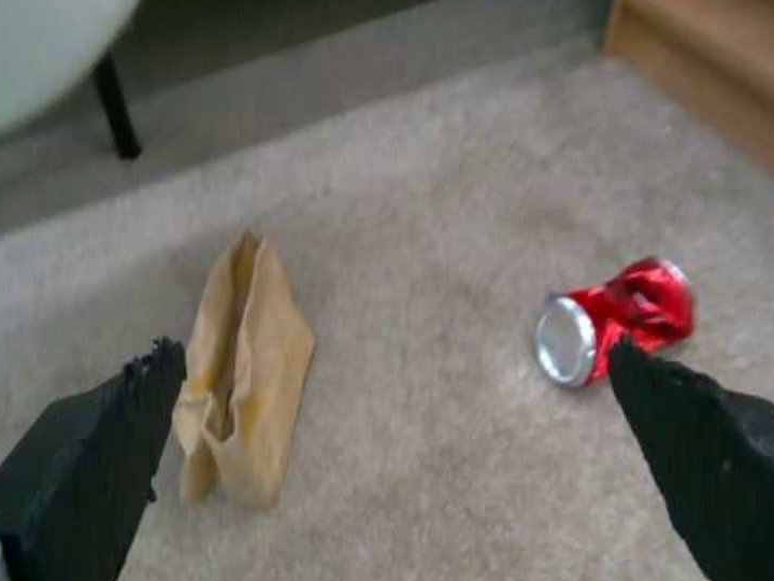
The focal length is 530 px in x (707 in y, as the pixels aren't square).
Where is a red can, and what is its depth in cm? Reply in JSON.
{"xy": [614, 319], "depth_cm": 39.8}
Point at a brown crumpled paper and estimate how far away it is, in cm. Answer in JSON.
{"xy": [243, 377], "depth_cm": 37.2}
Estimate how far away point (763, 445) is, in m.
0.082
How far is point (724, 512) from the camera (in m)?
0.089
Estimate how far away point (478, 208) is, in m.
0.529
